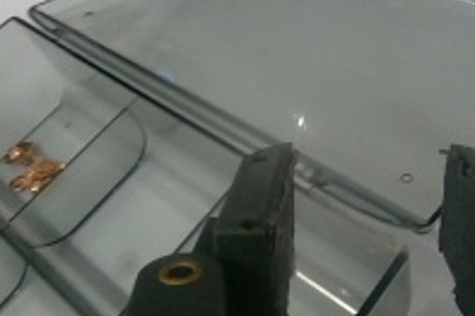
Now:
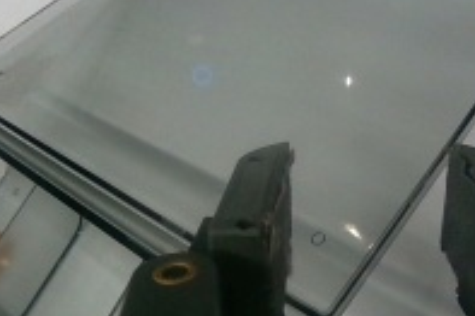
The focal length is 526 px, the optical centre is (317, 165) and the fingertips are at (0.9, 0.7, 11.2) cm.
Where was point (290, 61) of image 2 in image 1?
[350, 58]
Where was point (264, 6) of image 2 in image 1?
[329, 10]
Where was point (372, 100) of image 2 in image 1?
[422, 99]
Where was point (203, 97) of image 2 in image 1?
[266, 72]
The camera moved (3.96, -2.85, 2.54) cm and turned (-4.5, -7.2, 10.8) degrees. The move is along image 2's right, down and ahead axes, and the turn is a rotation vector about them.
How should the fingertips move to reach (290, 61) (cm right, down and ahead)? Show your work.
Match in image 1: (350, 58)
Lens distortion: small
With the camera's turn undone = (350, 58) rotated by (4.5, 7.2, -10.8) degrees = (393, 2)
Parallax in x = 393 − 290 = 103 px
Pixels from centre = 393 − 317 = 76 px
Depth = (focal length × move right − pixels from centre × move ahead) ÷ parallax = (526 × 3.96 − 76 × 2.54) ÷ 103 = (2082.96 − 193.04) ÷ 103 = 1889.92 ÷ 103 = 18.3 cm
Right of the camera = (x − centre x) × depth ÷ focal length = (290 − 317) × 18.3 ÷ 526 = -0.9 cm
Down from the camera = (y − centre y) × depth ÷ focal length = (61 − 165) × 18.3 ÷ 526 = -3.6 cm
Offset = (right, down, depth) − fingertips = (-0.9, -3.6, 18.3) − (0.9, 0.7, 11.2) = (-1.8, -4.3, 7.1) cm
Would the fingertips close on that exact spot? no
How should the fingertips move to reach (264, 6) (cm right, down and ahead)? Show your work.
Match in image 1: (329, 10)
Lens distortion: small
With the camera's turn undone = (329, 10) rotated by (4.5, 7.2, -10.8) degrees = (362, -43)
Parallax in x = 362 − 264 = 98 px
Pixels from centre = 362 − 317 = 45 px
Depth = (focal length × move right − pixels from centre × move ahead) ÷ parallax = (526 × 3.96 − 45 × 2.54) ÷ 98 = (2082.96 − 114.3) ÷ 98 = 1968.66 ÷ 98 = 20.1 cm
Right of the camera = (x − centre x) × depth ÷ focal length = (264 − 317) × 20.1 ÷ 526 = -2.0 cm
Down from the camera = (y − centre y) × depth ÷ focal length = (6 − 165) × 20.1 ÷ 526 = -6.1 cm
Offset = (right, down, depth) − fingertips = (-2.0, -6.1, 20.1) − (0.9, 0.7, 11.2) = (-2.9, -6.8, 8.9) cm
Would the fingertips close on that exact spot? no
